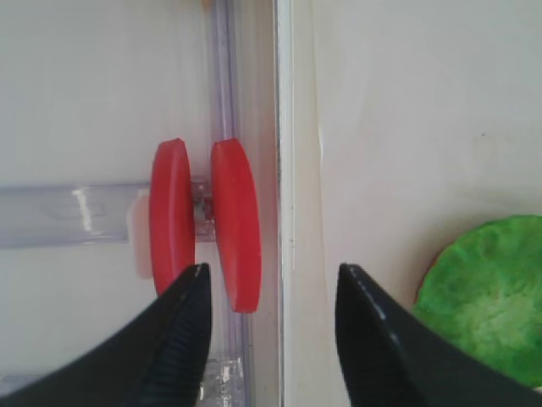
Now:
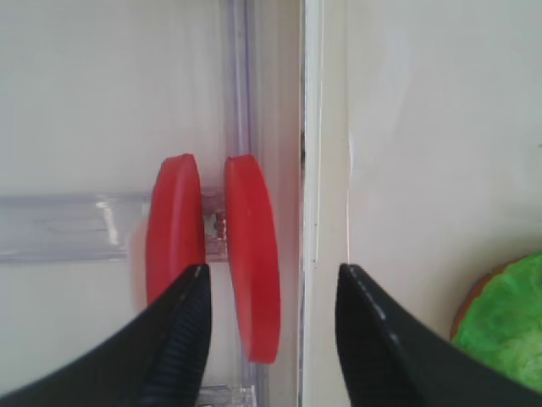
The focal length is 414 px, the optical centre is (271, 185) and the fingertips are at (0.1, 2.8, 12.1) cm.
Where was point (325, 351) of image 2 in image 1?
[304, 314]
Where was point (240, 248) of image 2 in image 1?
[227, 222]
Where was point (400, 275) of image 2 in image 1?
[368, 248]
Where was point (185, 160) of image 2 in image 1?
[177, 144]
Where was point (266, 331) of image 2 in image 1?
[249, 288]
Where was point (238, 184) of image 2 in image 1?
[225, 165]
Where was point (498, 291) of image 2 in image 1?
[450, 259]
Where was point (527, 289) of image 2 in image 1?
[475, 257]
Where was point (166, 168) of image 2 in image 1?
[162, 150]
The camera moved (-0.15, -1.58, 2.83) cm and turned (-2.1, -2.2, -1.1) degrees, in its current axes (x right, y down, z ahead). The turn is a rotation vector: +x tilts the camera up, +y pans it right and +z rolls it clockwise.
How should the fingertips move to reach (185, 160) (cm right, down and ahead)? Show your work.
Match in image 1: (177, 144)
Lens distortion: small
Corrected for the turn = (177, 144) rotated by (2.1, 2.2, 1.1) degrees = (194, 127)
Shift in y = 127 - 160 = -33 px
Pixels from centre = 127 - 185 = -58 px
Depth = (focal length * move down - pixels from centre * move ahead) / shift = (414 * (-1.58) - (-58) * 2.83) / (-33) = (-654.12 - (-164.14)) / (-33) = -489.98 / (-33) = 14.8 cm
Right of the camera = (x - centre x) * depth / focal length = (185 - 271) * 14.8 / 414 = -3.1 cm
Down from the camera = (y - centre y) * depth / focal length = (160 - 185) * 14.8 / 414 = -0.9 cm
From the fingertips = (right, down, depth) - fingertips = (-3.1, -0.9, 14.8) - (0.1, 2.8, 12.1) = (-3.2, -3.7, 2.7) cm
Is that point where the fingertips would close? no
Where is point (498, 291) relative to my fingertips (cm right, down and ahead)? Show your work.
Match in image 1: (450, 259)
Lens distortion: small
Corrected for the turn = (450, 259) rotated by (2.1, 2.2, 1.1) degrees = (467, 248)
Shift in y = 248 - 291 = -43 px
Pixels from centre = 248 - 185 = 63 px
Depth = (focal length * move down - pixels from centre * move ahead) / shift = (414 * (-1.58) - 63 * 2.83) / (-43) = (-654.12 - 178.29) / (-43) = -832.41 / (-43) = 19.4 cm
Right of the camera: about 10.5 cm
Down from the camera: about 4.9 cm
From the fingertips = (right, down, depth) - fingertips = (10.5, 4.9, 19.4) - (0.1, 2.8, 12.1) = (10.4, 2.1, 7.3) cm
Is that point where the fingertips would close? no
